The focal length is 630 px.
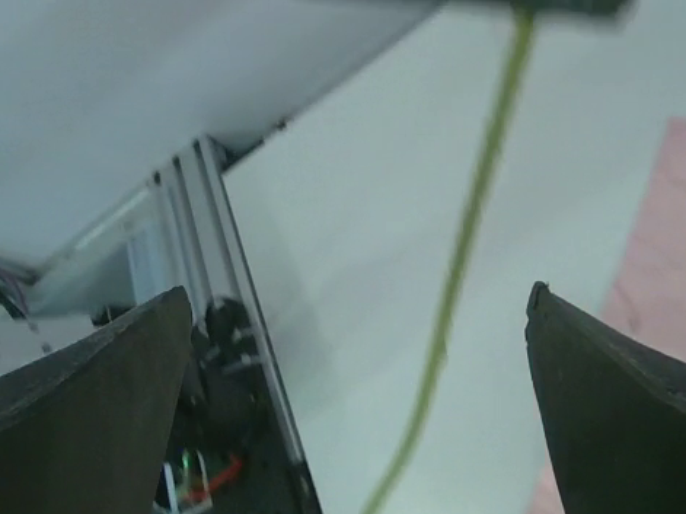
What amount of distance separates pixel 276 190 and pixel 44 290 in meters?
0.322

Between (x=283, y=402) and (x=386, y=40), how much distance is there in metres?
0.384

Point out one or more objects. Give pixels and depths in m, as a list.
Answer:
- frame rail (220, 262): 0.588 m

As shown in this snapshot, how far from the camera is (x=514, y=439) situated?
392mm

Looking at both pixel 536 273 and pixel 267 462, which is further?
pixel 267 462

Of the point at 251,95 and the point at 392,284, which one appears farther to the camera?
the point at 251,95

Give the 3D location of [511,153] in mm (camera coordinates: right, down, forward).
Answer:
(128, -78, 468)

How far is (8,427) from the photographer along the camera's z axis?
0.246 feet

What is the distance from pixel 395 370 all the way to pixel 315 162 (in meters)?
0.217

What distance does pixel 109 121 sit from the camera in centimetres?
62.6

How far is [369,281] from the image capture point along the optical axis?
1.623 feet

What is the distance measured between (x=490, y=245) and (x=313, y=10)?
30.2 centimetres

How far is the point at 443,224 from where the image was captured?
0.477 metres

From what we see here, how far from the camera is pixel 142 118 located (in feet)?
2.080

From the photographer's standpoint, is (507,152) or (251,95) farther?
(251,95)

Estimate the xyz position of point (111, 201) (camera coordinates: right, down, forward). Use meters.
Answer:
(-0.259, -0.063, 0.710)

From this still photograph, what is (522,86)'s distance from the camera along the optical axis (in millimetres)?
484

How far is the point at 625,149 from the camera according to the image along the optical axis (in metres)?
0.420
